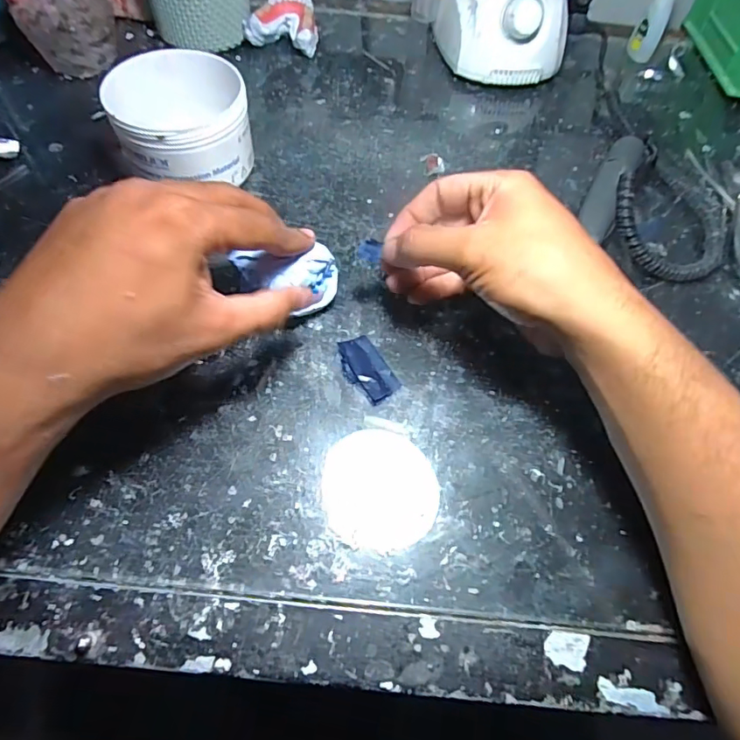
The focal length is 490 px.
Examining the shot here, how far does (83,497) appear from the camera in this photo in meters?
0.249

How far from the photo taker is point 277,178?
1.240 feet

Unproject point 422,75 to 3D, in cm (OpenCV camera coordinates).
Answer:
(4.9, -27.9, 46.2)

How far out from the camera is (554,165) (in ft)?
1.334

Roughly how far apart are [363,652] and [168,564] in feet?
0.335

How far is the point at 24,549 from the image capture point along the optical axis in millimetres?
236

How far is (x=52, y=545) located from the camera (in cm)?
23.7

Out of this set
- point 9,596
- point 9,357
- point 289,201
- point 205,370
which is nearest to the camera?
point 9,357

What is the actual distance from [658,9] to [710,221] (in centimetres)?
24.4

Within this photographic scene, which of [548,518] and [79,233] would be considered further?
[548,518]

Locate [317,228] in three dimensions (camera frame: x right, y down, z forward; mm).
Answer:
(-38, -102, 354)

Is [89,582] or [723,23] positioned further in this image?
[723,23]

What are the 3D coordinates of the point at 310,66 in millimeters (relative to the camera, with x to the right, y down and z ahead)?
(-57, -287, 460)

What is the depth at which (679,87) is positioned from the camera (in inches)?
18.87

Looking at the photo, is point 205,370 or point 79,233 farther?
point 205,370

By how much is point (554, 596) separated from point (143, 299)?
0.764 ft

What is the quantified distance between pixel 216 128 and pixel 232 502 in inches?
9.44

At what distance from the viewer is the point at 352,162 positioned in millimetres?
394

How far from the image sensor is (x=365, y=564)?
0.798 ft

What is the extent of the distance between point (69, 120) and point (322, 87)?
0.706 feet

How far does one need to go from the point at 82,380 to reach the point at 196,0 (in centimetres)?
39.2

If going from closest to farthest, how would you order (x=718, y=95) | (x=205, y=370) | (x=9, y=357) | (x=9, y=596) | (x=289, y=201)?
(x=9, y=357), (x=9, y=596), (x=205, y=370), (x=289, y=201), (x=718, y=95)

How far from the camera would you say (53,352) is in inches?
7.05
